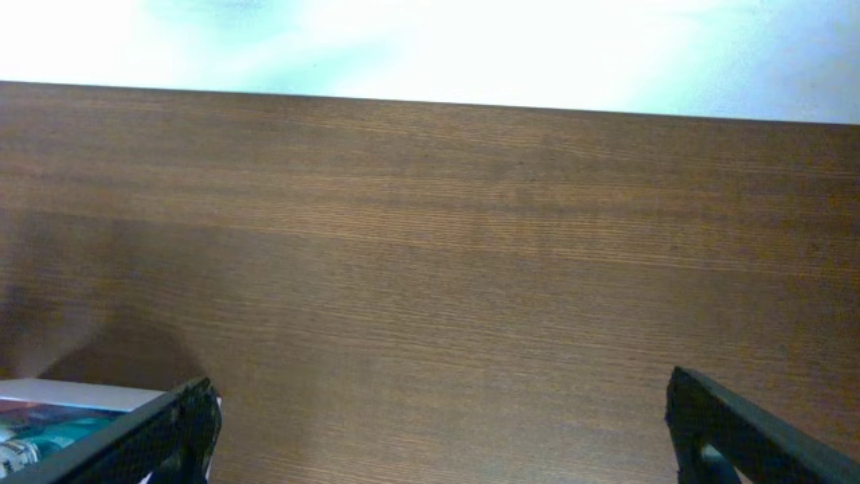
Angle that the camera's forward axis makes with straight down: 14°
